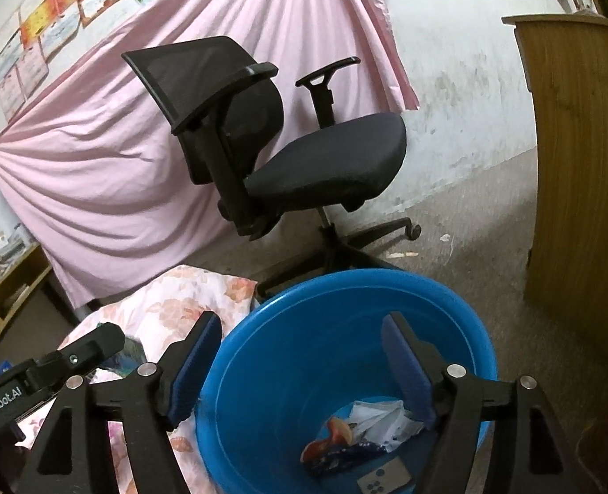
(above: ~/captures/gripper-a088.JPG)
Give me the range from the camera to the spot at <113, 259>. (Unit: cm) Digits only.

98.5

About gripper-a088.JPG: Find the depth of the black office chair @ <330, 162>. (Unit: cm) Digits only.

49.6

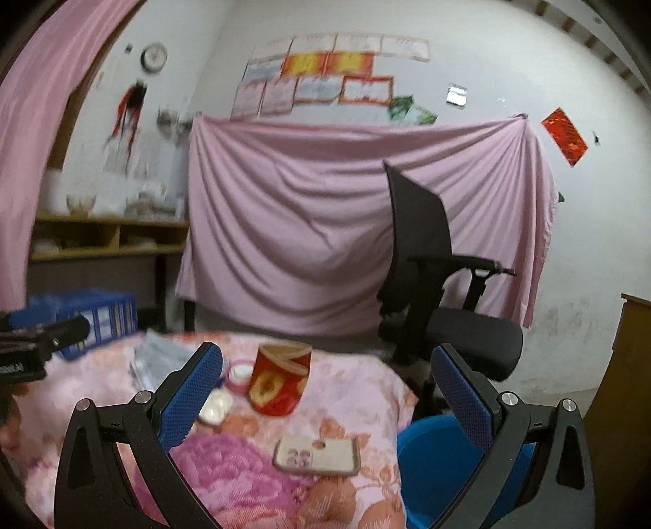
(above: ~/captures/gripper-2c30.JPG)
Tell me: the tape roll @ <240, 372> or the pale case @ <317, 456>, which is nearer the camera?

pale case

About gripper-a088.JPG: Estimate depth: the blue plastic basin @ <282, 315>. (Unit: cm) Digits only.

31.1

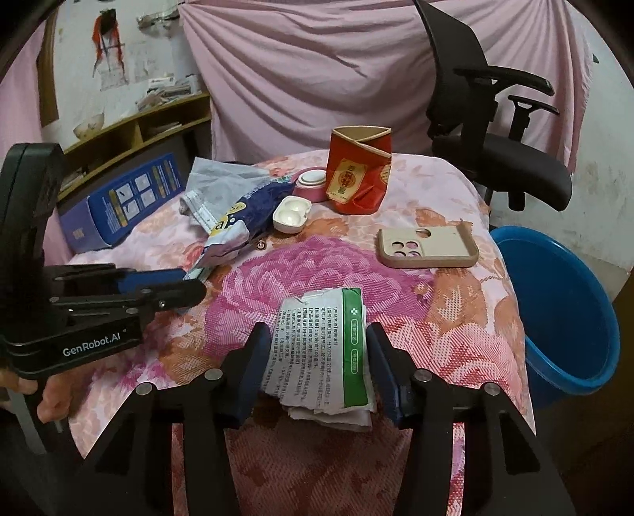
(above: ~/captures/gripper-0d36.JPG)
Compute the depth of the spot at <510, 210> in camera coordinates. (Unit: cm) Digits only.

90.3

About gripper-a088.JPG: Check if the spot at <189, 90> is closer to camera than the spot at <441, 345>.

No

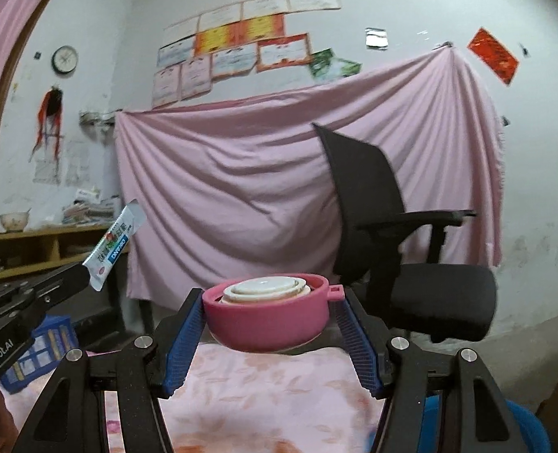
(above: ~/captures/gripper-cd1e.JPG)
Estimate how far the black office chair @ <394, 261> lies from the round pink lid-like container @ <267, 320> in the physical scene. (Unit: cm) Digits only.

44.0

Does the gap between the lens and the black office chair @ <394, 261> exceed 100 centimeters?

No

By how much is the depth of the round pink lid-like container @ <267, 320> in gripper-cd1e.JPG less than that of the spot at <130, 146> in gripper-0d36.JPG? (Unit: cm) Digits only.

62.3

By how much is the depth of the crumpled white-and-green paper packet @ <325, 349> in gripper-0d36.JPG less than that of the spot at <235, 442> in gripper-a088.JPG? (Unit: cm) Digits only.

10.0

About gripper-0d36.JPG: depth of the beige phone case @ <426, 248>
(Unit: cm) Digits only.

16.8

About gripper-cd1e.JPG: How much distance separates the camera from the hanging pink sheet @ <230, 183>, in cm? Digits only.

106.7

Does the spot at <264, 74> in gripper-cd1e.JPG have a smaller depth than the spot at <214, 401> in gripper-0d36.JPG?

No

